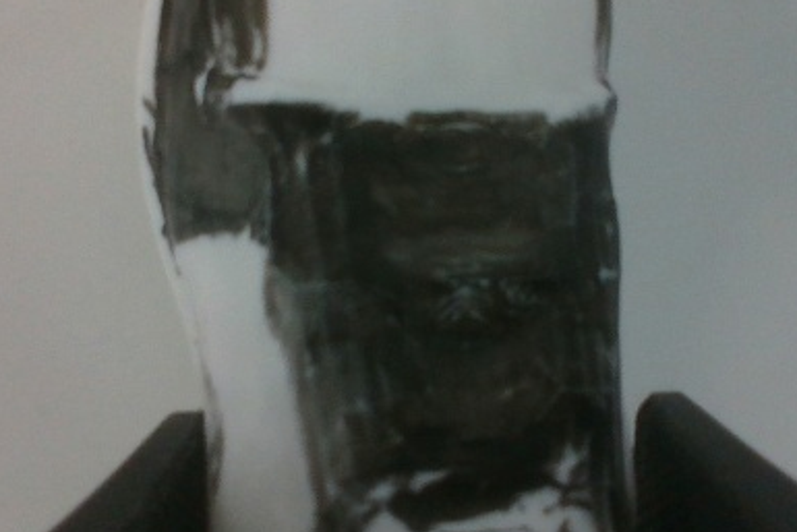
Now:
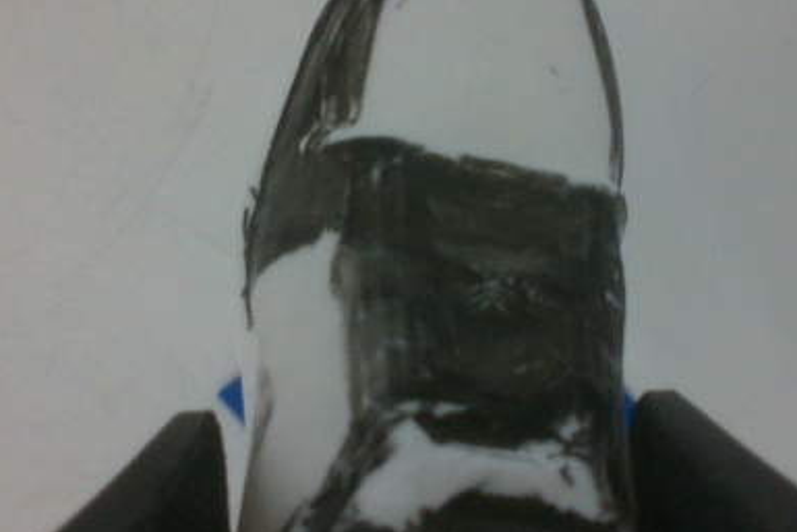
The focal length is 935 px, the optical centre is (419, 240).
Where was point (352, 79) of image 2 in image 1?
moved
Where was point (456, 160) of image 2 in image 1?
moved
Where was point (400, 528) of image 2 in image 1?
moved
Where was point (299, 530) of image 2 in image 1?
moved
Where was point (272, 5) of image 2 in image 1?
out of view
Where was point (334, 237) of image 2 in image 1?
moved
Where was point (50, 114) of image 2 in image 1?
out of view
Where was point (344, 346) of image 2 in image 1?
moved
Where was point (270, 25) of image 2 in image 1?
out of view
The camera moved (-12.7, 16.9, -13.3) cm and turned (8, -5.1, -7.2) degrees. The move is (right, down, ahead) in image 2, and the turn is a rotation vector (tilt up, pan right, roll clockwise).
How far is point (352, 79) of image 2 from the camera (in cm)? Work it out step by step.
In image 1: it moved, so can't triangulate
Depth by eye ≈ 11.1 cm
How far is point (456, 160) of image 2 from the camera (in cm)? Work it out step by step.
In image 1: it moved, so can't triangulate
Depth by eye ≈ 10.9 cm
